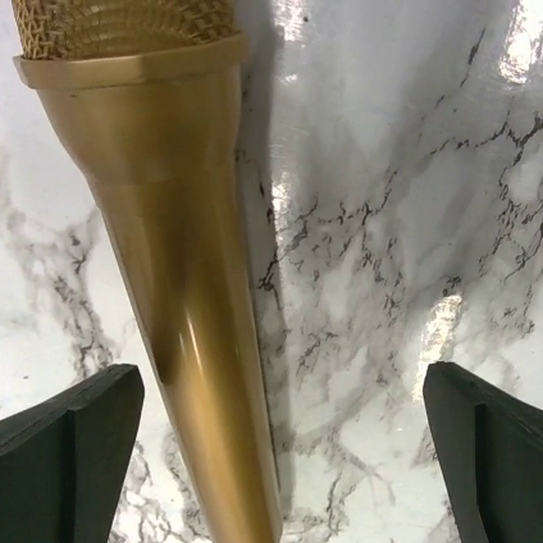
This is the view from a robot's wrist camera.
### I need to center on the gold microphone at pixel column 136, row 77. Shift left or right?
left

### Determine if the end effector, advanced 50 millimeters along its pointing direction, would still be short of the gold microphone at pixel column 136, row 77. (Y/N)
N

